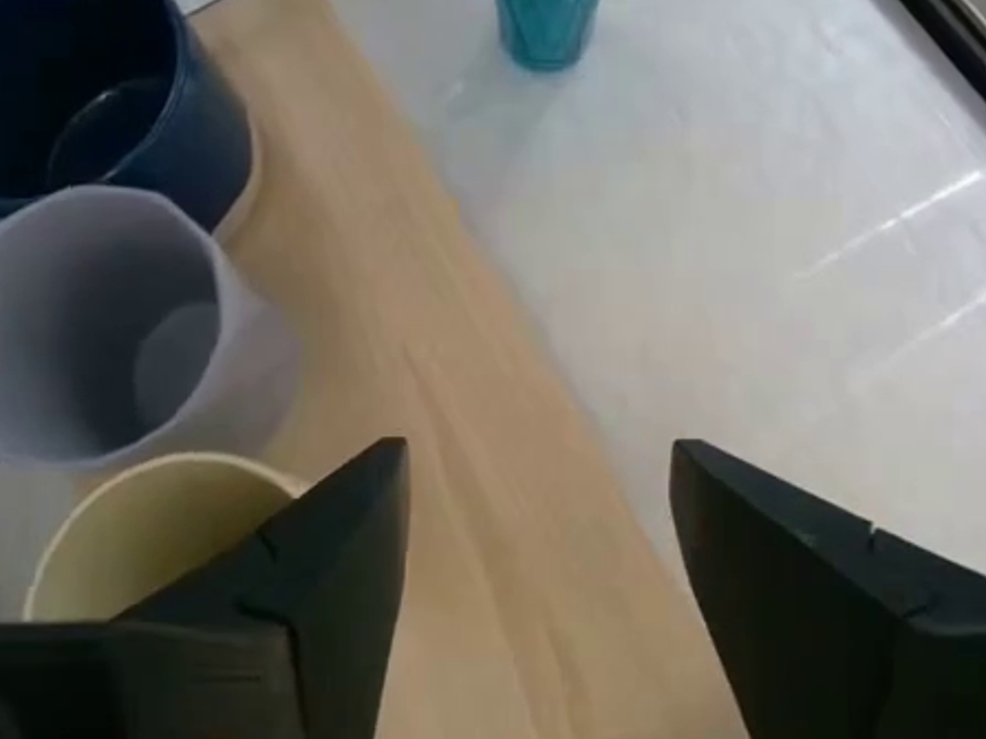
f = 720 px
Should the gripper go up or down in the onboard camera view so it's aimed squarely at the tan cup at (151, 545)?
down
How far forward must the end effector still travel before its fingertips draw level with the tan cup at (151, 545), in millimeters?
61
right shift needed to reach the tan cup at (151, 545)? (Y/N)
N
